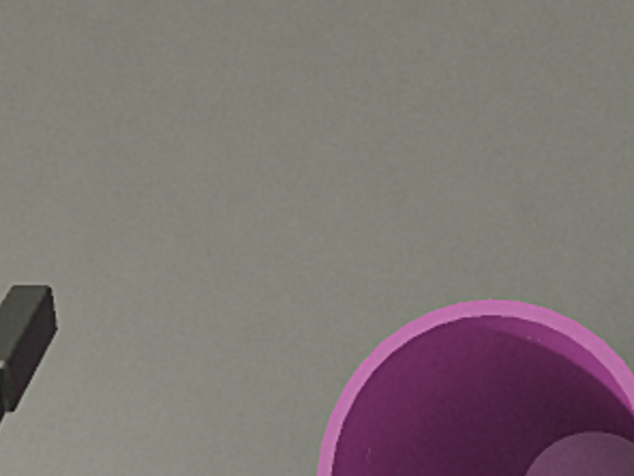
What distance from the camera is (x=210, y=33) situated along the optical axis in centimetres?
38.9

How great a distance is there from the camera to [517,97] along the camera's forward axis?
331 mm

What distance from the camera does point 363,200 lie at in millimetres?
344

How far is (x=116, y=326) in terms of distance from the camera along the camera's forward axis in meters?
0.371

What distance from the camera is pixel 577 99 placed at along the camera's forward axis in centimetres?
32.2

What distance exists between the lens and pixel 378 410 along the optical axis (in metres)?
0.229

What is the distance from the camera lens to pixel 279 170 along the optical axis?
1.183ft

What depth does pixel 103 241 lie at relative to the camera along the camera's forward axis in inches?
15.08
